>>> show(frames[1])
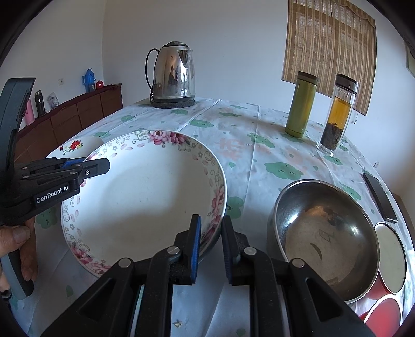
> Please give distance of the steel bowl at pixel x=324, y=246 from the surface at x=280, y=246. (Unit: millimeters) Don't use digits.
Eighty-one millimetres.
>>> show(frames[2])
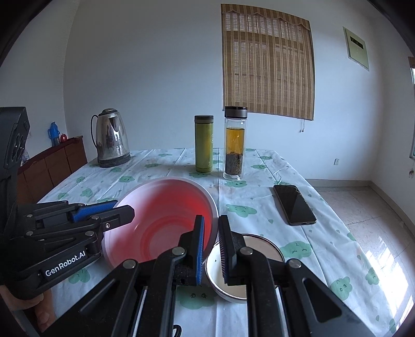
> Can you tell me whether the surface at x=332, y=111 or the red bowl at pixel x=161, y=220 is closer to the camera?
The red bowl at pixel x=161, y=220.
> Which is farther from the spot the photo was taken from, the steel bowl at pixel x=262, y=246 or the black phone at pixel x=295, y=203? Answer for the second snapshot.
The black phone.
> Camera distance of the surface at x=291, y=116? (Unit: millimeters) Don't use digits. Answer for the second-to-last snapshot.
Three hundred seventy-three millimetres.
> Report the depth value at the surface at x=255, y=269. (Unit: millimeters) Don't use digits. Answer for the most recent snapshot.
Sixty-three millimetres.
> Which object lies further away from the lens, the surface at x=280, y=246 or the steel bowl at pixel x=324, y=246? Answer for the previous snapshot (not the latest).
The steel bowl at pixel x=324, y=246.
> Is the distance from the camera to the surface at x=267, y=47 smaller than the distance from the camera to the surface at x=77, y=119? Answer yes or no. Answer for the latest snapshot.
Yes.
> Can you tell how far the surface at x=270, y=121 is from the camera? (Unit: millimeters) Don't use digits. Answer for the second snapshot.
One thousand six hundred ninety millimetres.
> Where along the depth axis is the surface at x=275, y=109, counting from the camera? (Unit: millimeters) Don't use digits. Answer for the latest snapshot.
One thousand six hundred thirty-two millimetres.
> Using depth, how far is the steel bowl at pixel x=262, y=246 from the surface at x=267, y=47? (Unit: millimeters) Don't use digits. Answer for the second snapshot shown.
Two thousand forty-one millimetres.
